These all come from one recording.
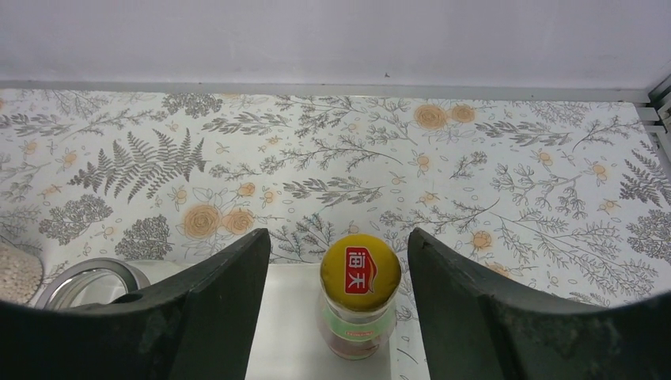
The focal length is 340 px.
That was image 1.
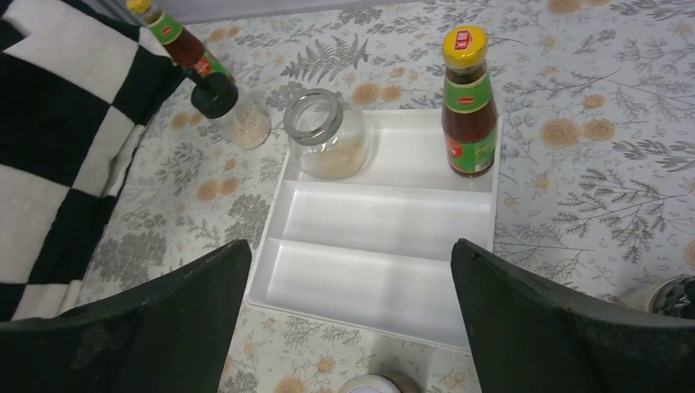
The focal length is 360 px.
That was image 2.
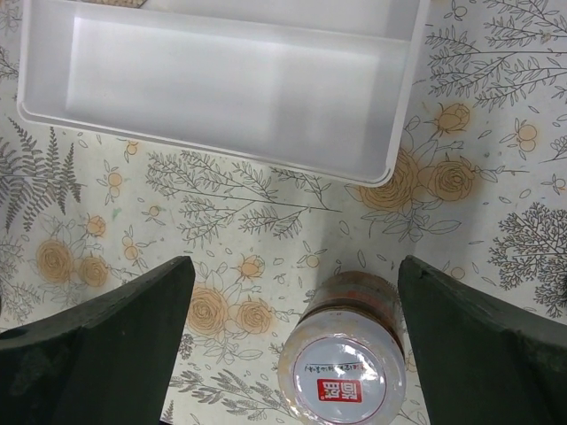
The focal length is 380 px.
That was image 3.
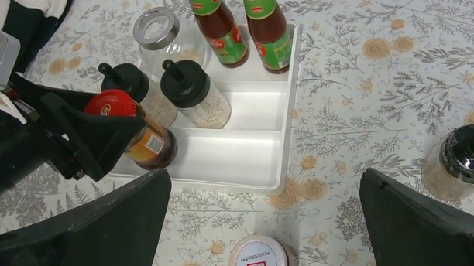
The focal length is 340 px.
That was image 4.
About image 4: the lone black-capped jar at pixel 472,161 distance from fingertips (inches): 10.5
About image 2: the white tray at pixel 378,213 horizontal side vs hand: right
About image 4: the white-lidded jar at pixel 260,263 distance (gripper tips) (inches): 9.0
